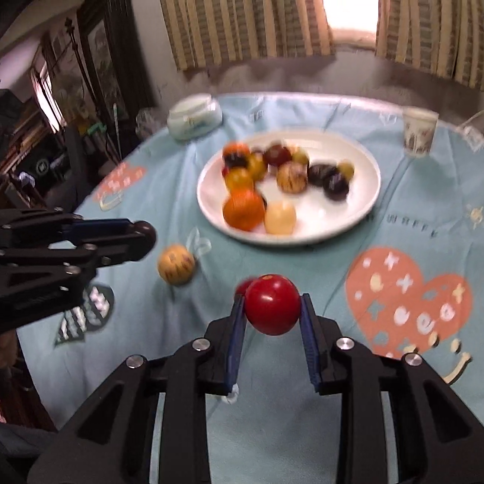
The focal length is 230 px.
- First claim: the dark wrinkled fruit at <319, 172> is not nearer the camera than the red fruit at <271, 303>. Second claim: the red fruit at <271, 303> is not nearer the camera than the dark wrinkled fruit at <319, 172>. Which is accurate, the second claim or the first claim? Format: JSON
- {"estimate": "the first claim"}
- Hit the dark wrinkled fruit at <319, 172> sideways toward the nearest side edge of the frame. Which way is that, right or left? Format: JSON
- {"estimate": "right"}
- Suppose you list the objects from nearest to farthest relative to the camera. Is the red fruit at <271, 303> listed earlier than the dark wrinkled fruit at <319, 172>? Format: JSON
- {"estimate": "yes"}
